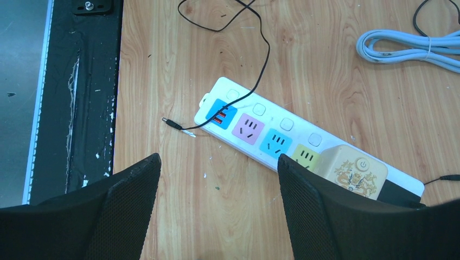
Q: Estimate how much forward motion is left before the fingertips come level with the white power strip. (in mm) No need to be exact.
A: 128
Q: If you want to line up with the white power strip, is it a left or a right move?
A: right
